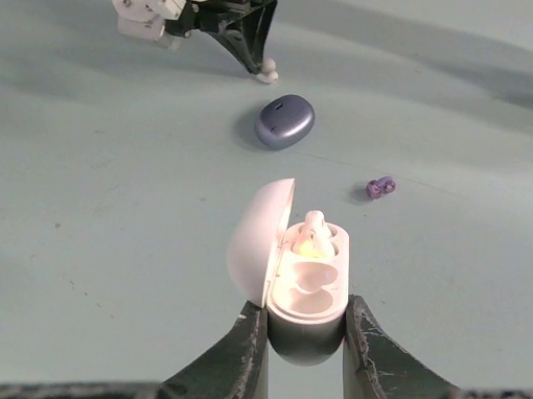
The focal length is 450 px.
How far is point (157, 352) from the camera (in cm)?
36.0
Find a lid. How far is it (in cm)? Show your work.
Position in the image: (251, 258)
Edges: (235, 231), (280, 244)
Size in pixels = √((280 − 235)² + (244 − 231)²) = 47 px
Actual size ≈ 1.4 cm
Depth = focal length × actual size / size in pixels = 450 × 1.4 / 47 = 13.4 cm
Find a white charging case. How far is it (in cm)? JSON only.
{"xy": [294, 284], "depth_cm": 13.2}
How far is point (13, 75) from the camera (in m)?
0.46
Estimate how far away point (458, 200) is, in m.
0.46
